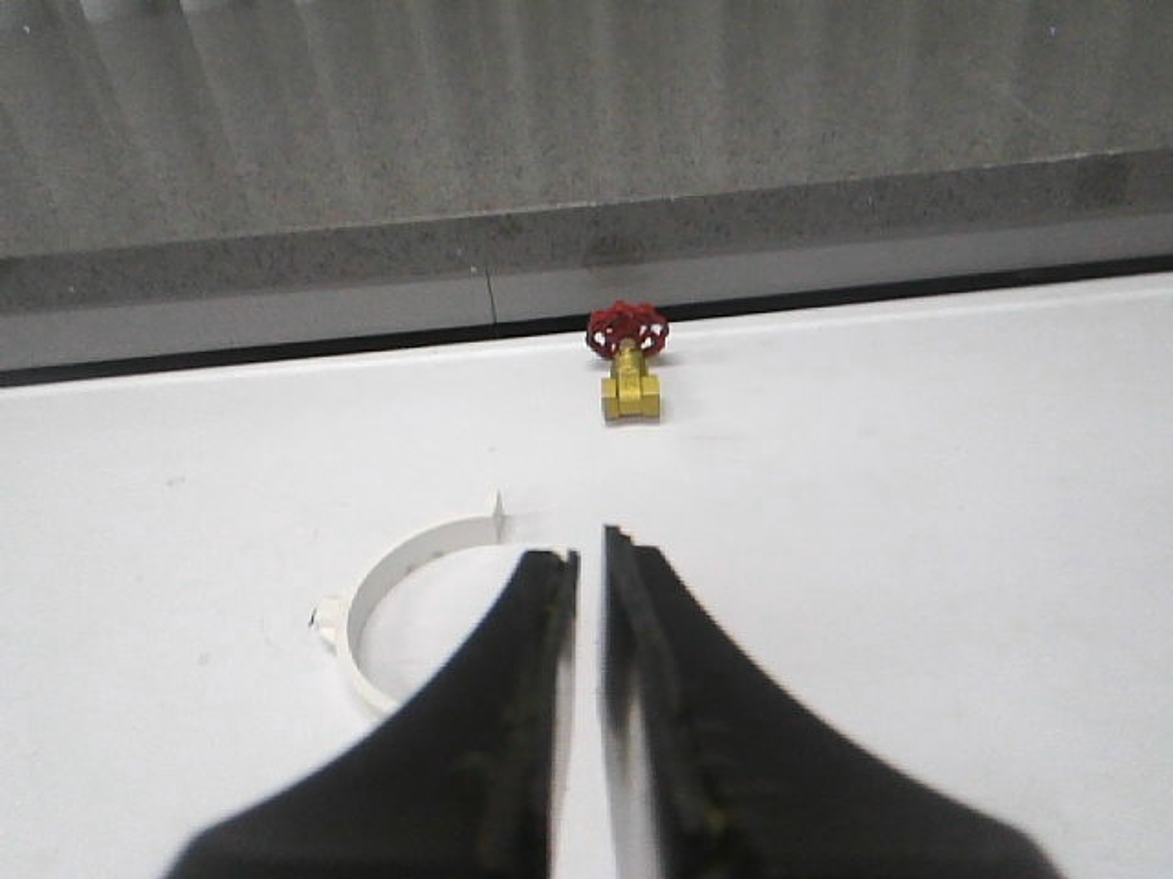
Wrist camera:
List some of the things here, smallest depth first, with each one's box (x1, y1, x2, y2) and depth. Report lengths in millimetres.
- white plastic curved part: [310, 494, 506, 714]; 412 mm
- brass valve with red handle: [586, 300, 669, 421]; 557 mm

